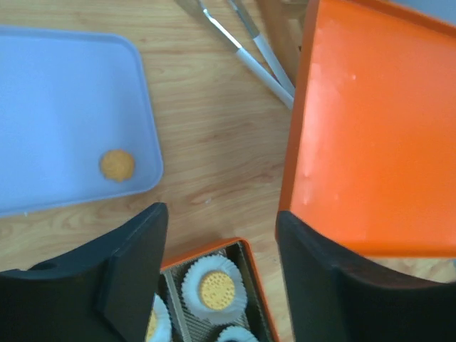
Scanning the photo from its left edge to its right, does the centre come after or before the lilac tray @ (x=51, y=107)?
after
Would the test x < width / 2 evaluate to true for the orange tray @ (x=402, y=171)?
no
